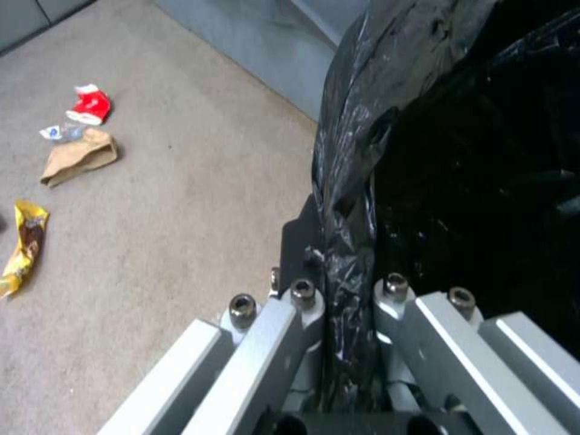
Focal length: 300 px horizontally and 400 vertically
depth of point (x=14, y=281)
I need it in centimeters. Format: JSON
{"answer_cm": 60.3}
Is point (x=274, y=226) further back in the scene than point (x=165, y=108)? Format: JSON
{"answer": false}
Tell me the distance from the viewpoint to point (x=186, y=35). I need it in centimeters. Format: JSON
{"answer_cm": 102.4}
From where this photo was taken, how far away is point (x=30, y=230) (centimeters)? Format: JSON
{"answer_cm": 66.1}
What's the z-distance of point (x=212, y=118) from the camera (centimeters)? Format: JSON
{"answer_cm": 76.7}
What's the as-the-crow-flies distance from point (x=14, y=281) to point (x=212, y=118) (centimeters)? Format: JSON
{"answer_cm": 49.4}
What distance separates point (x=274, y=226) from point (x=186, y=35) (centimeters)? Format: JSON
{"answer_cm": 74.8}
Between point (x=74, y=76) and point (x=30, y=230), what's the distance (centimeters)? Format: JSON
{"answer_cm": 58.1}
